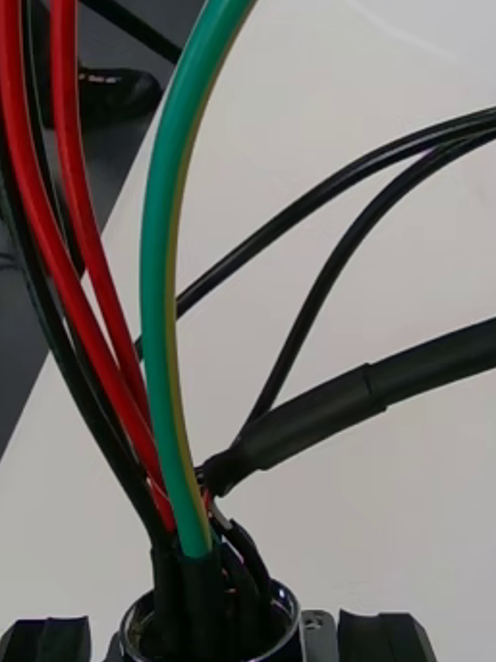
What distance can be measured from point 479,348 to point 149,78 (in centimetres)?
137.0

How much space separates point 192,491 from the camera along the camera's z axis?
10.0cm

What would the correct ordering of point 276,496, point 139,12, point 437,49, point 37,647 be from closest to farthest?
point 37,647 → point 276,496 → point 437,49 → point 139,12

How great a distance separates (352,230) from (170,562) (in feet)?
0.920

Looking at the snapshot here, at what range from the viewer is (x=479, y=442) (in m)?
0.316

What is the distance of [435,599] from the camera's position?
0.299m

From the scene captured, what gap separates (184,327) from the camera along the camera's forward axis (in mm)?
381

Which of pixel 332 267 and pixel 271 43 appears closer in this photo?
pixel 332 267

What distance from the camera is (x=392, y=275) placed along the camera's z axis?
35.9 centimetres

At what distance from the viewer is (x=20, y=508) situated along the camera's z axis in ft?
1.218

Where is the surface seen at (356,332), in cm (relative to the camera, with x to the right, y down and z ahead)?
(5.0, 0.1, 35.3)

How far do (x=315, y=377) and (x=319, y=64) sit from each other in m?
0.186

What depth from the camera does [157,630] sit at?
107 mm

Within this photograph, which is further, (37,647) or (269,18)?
(269,18)

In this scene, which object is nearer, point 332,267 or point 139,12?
point 332,267

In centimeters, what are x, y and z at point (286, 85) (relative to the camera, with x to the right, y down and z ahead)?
(2.2, -13.9, 42.3)

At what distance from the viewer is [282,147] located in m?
0.408

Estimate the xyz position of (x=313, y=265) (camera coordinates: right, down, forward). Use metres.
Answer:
(0.032, -0.033, 0.374)

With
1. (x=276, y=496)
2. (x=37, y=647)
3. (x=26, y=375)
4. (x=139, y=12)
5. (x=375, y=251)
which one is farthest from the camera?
(x=139, y=12)

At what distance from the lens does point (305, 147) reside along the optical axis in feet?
1.322

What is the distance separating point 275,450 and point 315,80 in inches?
14.05

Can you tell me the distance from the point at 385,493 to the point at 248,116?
0.222m

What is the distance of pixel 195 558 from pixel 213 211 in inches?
12.49
